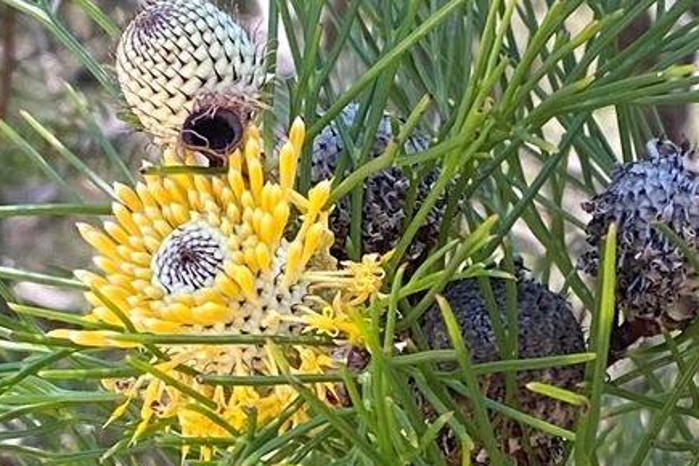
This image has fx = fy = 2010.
Camera-to-point at <654, 24> range?
236 mm
Quick one: depth of the grey seed cone at <519, 341>?
229 mm
What is the depth value of the yellow flower head?
205 mm
depth from camera for the point at <527, 341>
229 mm
Find the depth of the point at <248, 209>.
209 mm
distance from camera to the point at <227, 79>?
217 mm
